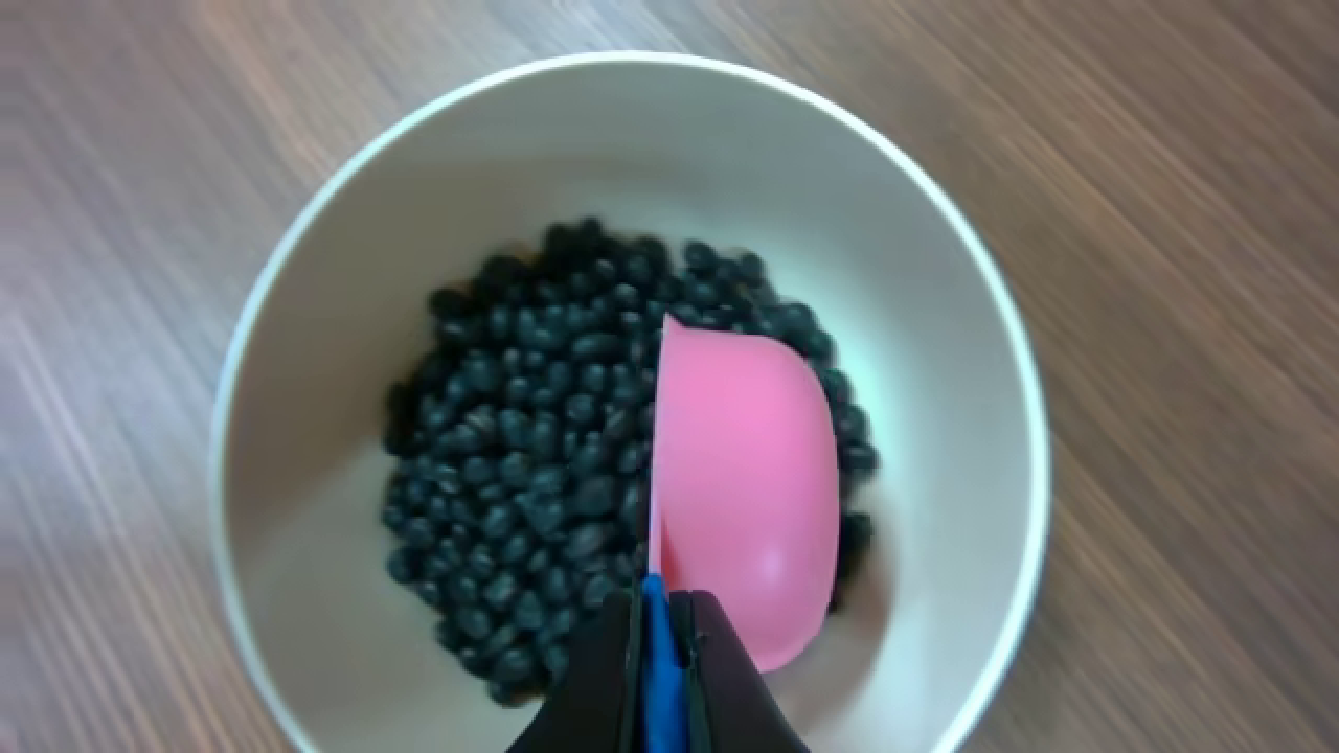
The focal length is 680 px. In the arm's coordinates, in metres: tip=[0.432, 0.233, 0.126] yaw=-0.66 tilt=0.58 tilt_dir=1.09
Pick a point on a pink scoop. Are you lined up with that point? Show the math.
Pink scoop: at (745, 503)
Going straight down, the gripper lands at: (710, 537)
Gap right in the picture ≈ 0.012 m
Gap up in the picture ≈ 0.016 m
Picture right, in the arm's axes = (cos(yaw), sin(yaw)) = (cos(-0.66), sin(-0.66)) = (0.790, -0.613)
Picture up, in the arm's axes = (-sin(yaw), cos(yaw)) = (0.613, 0.790)
Move = gap right · picture right + gap up · picture up = 0.012 · (0.790, -0.613) + 0.016 · (0.613, 0.790) = (0.019, 0.005) m
Target = tip + move = (0.432, 0.233) + (0.019, 0.005) = (0.451, 0.238) m
Length of the move = √(0.019² + 0.005²) = 0.01965 m
Lined up (within 0.02 m)? 0.01965 < 0.02, so yes
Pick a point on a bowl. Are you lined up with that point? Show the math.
Bowl: at (952, 398)
Going straight down, the gripper lands at: (710, 537)
Gap right in the picture ≈ 0.056 m
Gap up in the picture ≈ 0.037 m
Picture right, in the arm's axes = (cos(yaw), sin(yaw)) = (cos(-0.66), sin(-0.66)) = (0.790, -0.613)
Picture up, in the arm's axes = (-sin(yaw), cos(yaw)) = (0.613, 0.790)
Move = gap right · picture right + gap up · picture up = 0.056 · (0.790, -0.613) + 0.037 · (0.613, 0.790) = (0.067, -0.005) m
Target = tip + move = (0.432, 0.233) + (0.067, -0.005) = (0.499, 0.228) m
Length of the move = √(0.067² + (-0.005)²) = 0.067 m
Lined up (within 0.02 m)? 0.067 ≥ 0.02, so no
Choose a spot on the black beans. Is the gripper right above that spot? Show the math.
Black beans: at (513, 503)
Going straight down, the gripper lands at: (710, 537)
Gap right in the picture ≈ -0.048 m
Gap up in the picture ≈ 0.013 m
Picture right, in the arm's axes = (cos(yaw), sin(yaw)) = (cos(-0.66), sin(-0.66)) = (0.790, -0.613)
Picture up, in the arm's axes = (-sin(yaw), cos(yaw)) = (0.613, 0.790)
Move = gap right · picture right + gap up · picture up = -0.048 · (0.790, -0.613) + 0.013 · (0.613, 0.790) = (-0.030, 0.040) m
Target = tip + move = (0.432, 0.233) + (-0.030, 0.040) = (0.402, 0.273) m
Length of the move = √((-0.030)² + 0.040²) = 0.050 m
Lined up (within 0.02 m)? 0.050 ≥ 0.02, so no
